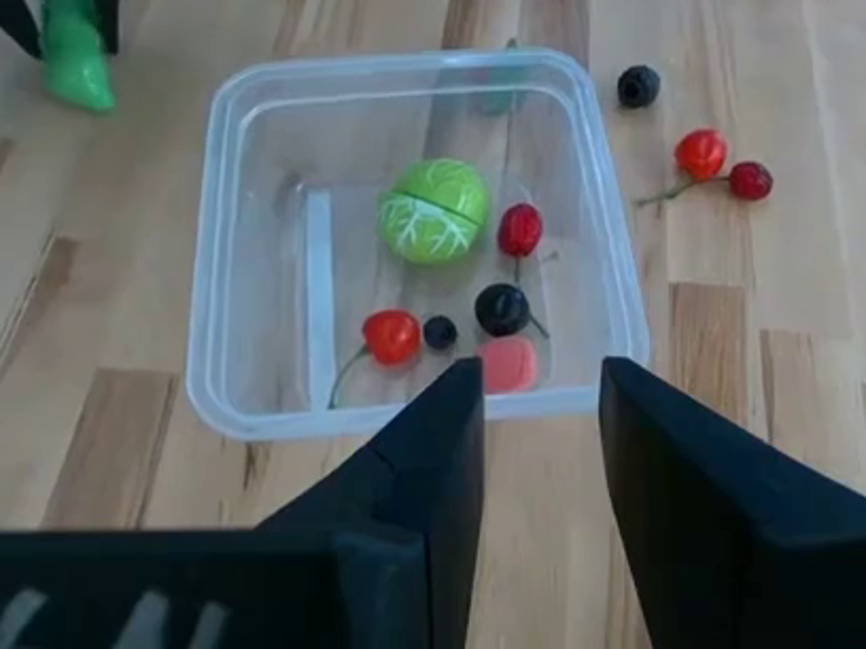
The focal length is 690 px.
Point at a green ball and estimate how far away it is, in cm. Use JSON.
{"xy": [434, 206], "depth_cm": 30.7}
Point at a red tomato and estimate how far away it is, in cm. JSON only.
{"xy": [391, 329], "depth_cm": 30.7}
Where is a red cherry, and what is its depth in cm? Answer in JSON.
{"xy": [750, 179], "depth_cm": 35.5}
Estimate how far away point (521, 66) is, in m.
0.315
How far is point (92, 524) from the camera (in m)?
0.283
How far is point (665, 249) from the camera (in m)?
0.350
